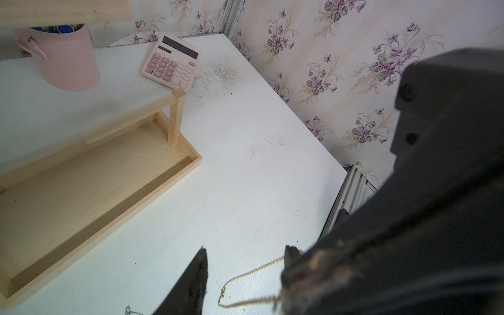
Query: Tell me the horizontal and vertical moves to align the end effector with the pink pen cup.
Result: left by 0.319 meters, up by 0.097 meters
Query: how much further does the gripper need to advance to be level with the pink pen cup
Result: 0.284 meters
